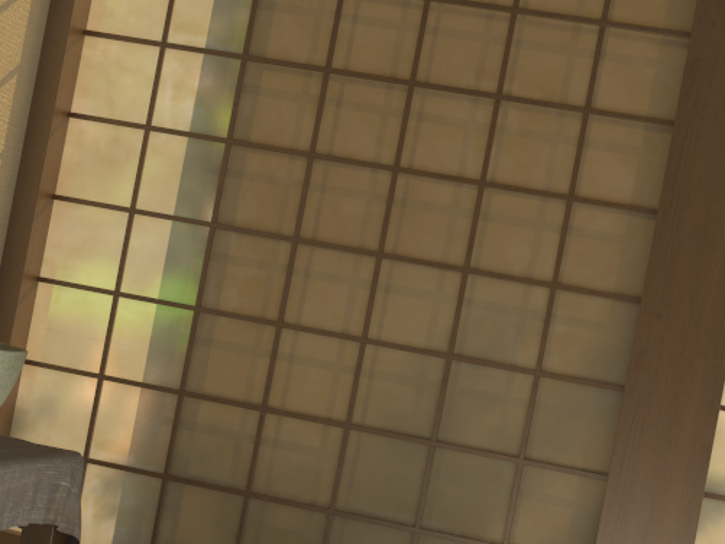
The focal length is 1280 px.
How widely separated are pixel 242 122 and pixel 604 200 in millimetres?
1087

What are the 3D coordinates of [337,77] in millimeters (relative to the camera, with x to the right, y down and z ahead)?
(-67, -561, 3782)

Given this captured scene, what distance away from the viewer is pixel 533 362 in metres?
3.56

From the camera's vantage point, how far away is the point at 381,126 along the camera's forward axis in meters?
3.74

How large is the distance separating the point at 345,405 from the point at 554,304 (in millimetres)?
669

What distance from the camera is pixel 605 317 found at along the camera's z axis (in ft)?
11.6

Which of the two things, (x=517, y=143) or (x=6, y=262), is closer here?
(x=517, y=143)

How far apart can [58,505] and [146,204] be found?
115 centimetres

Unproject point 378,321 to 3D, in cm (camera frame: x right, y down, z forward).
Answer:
(5, 14, 369)

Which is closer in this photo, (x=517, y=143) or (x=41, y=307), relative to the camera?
(x=517, y=143)

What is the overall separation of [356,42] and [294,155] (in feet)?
1.22

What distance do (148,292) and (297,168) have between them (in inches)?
22.7

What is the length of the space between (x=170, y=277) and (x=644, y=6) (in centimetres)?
157

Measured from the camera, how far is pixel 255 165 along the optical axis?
151 inches

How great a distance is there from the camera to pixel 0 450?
115 inches

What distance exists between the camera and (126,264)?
390 centimetres

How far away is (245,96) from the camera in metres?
3.85

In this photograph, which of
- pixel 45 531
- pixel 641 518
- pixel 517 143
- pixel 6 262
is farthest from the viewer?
pixel 6 262

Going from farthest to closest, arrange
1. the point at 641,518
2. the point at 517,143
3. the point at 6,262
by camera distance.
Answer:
the point at 6,262 → the point at 517,143 → the point at 641,518

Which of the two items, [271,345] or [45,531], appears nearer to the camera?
[45,531]

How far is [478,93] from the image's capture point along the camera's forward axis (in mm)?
3663

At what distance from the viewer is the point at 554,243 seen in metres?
3.58

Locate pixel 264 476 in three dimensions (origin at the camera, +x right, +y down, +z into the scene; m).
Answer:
(-0.28, 0.59, 3.73)
